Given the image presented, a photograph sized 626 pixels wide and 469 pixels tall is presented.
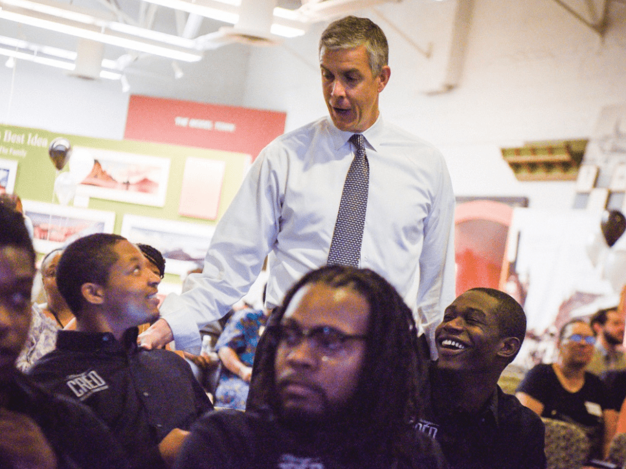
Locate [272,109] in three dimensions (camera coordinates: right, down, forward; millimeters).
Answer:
(-607, -1869, 10968)

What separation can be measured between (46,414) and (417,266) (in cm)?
130

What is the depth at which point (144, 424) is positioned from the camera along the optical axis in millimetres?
1734

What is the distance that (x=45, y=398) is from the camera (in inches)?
40.5

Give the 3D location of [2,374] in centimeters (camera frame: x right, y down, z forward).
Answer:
(-40, 18, 94)

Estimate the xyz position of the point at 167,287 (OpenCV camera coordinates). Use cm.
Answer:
(-149, 55, 757)

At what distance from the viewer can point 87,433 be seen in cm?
107

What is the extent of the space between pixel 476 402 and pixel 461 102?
549cm

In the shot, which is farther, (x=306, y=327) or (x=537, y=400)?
(x=537, y=400)

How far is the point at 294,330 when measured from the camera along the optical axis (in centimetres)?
115

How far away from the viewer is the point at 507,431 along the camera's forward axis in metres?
1.97

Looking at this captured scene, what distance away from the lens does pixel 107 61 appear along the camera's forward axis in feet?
33.2

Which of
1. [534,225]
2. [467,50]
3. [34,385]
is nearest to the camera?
[34,385]

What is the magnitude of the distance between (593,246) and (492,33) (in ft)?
8.00

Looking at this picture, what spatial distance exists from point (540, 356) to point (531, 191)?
1400mm

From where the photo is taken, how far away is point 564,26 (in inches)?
238

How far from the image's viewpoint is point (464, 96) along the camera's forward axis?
7.10 metres

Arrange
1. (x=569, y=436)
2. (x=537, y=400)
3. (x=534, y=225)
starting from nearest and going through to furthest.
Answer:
(x=569, y=436) < (x=537, y=400) < (x=534, y=225)

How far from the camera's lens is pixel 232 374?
429 cm

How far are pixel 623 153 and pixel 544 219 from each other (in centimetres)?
78

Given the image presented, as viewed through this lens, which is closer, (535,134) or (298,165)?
(298,165)

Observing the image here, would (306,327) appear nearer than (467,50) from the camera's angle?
Yes

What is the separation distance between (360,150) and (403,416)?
0.96 meters
